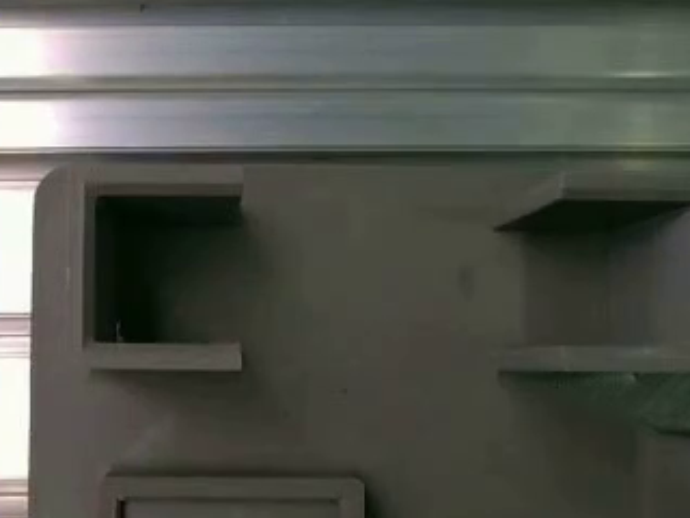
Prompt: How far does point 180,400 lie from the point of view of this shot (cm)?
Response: approx. 19.4 cm

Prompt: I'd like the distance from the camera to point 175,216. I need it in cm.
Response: approx. 18.5 cm

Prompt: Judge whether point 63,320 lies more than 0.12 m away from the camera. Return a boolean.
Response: true

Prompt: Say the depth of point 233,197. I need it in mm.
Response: approx. 166 mm

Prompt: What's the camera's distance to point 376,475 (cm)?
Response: approx. 19.9 cm

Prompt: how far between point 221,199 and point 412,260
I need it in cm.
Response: approx. 5.6 cm

